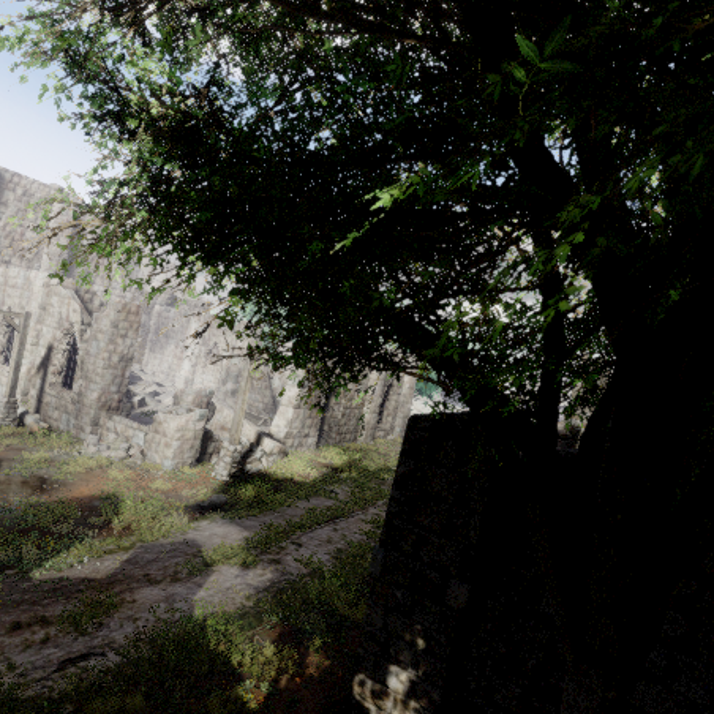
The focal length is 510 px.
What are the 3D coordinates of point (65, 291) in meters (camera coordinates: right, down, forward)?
(-13.03, -2.90, 21.49)

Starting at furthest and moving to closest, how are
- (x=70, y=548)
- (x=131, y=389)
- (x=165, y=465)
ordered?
(x=131, y=389)
(x=165, y=465)
(x=70, y=548)

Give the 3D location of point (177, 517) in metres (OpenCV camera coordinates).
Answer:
(-4.93, 4.36, 13.46)

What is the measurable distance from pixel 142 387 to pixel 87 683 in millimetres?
24304

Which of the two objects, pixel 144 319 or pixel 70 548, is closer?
pixel 70 548

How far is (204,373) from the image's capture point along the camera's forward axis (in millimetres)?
36657

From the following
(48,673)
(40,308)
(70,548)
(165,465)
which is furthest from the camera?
(40,308)

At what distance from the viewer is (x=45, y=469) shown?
14.7 metres

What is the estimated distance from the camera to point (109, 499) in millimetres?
13586

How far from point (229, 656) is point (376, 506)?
10118mm

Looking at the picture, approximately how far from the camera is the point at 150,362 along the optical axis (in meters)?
39.1

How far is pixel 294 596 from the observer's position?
34.8 feet

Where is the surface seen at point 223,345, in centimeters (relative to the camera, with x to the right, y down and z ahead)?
(-977, -83, 3572)

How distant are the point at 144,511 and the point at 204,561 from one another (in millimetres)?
2386

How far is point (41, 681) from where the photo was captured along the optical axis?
674 cm

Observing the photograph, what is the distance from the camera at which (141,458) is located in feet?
57.7

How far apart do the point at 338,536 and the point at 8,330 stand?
67.5 feet

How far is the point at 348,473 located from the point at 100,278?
80.5 feet

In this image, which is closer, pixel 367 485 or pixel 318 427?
pixel 367 485

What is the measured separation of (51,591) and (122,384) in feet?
41.0

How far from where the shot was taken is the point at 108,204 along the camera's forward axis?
245 inches

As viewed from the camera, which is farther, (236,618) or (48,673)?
(236,618)

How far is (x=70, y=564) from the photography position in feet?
32.2
